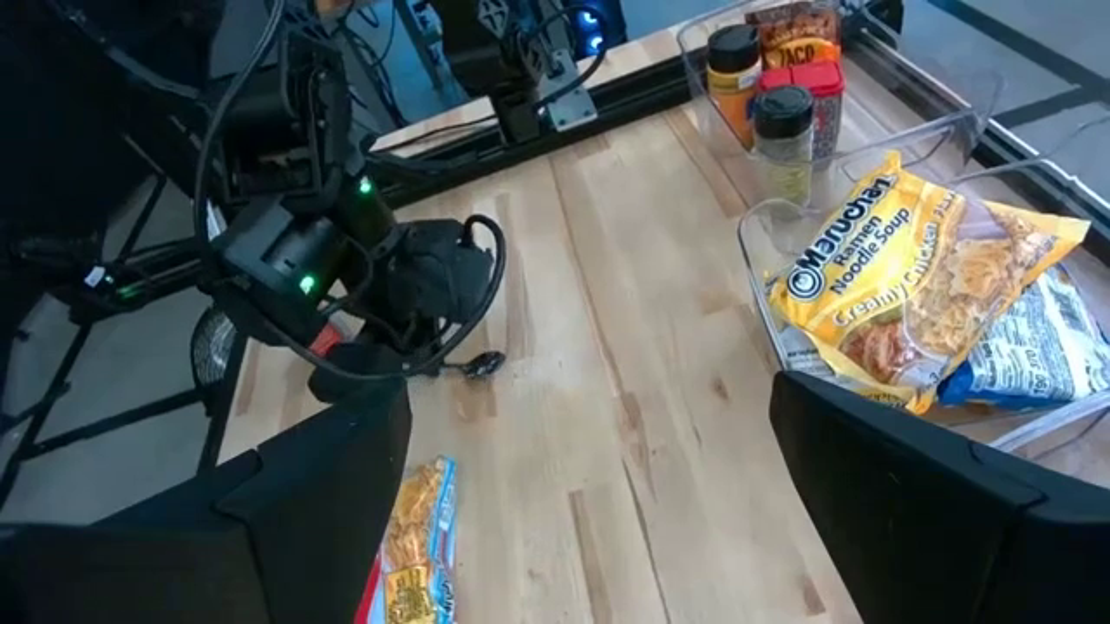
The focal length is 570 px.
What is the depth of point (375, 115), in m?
1.685
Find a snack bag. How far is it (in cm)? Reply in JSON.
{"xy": [923, 259], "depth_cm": 32.7}
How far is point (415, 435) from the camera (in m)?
0.470
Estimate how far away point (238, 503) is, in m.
0.061
